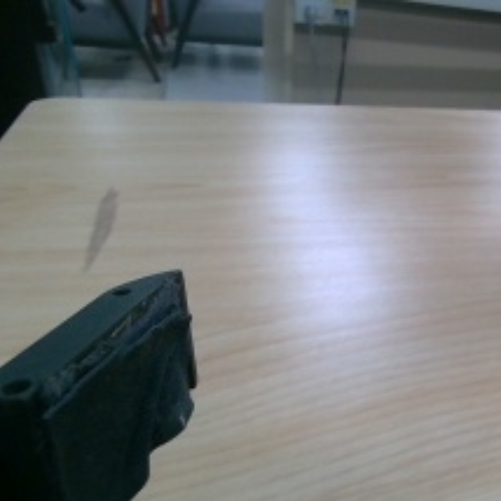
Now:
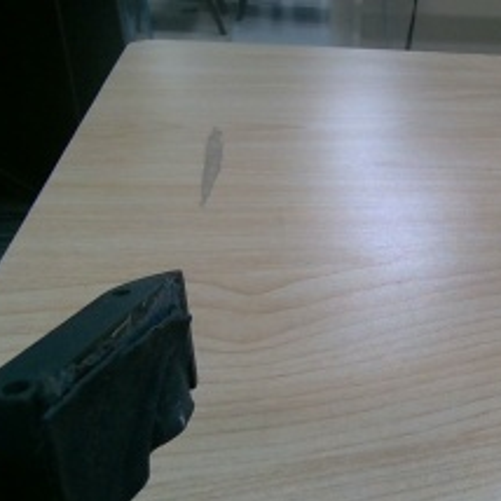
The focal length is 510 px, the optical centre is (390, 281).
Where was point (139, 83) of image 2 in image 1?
[36, 143]
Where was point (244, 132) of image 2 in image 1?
[141, 192]
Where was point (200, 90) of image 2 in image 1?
[100, 149]
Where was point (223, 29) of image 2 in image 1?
[157, 76]
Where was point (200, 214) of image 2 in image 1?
[81, 280]
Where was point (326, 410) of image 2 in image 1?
[187, 480]
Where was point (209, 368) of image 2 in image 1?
hidden
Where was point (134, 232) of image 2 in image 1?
[7, 303]
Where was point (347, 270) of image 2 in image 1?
[229, 331]
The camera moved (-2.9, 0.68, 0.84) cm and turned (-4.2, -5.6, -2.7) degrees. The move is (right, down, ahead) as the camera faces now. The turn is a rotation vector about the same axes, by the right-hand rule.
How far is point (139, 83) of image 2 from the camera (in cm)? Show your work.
In image 1: (36, 143)
Lens distortion: too large to triangulate
Depth by eye ≈ 35.3 cm
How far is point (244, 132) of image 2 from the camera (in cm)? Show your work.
In image 1: (141, 192)
Lens distortion: small
Corrected for the turn = (141, 192) rotated by (4.2, 5.6, 2.7) degrees = (202, 147)
Shift in x = 202 - 244 = -42 px
Pixels from centre = 202 - 390 = -188 px
Depth = (focal length * move right - pixels from centre * move ahead) / shift = (510 * (-2.9) - (-188) * 0.84) / (-42) = (-1479 - (-157.92)) / (-42) = -1321.08 / (-42) = 31.5 cm
